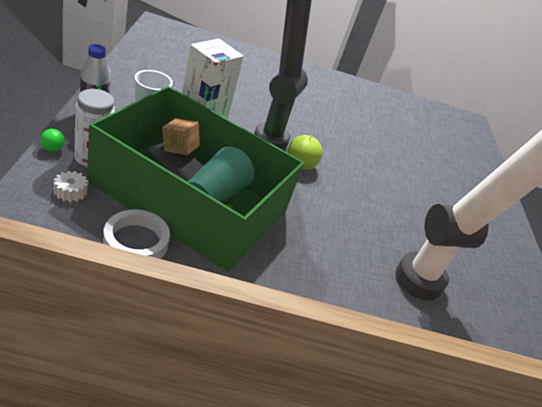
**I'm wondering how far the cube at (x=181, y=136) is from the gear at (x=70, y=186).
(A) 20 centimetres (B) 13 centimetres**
A

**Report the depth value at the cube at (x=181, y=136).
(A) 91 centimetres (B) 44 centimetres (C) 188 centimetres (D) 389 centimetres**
A

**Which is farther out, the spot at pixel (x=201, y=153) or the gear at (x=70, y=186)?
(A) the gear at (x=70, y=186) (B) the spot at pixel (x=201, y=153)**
B

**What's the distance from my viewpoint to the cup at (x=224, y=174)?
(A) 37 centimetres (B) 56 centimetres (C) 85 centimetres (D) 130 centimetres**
C

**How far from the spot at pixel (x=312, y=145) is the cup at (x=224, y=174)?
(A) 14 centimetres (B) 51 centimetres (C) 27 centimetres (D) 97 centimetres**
C

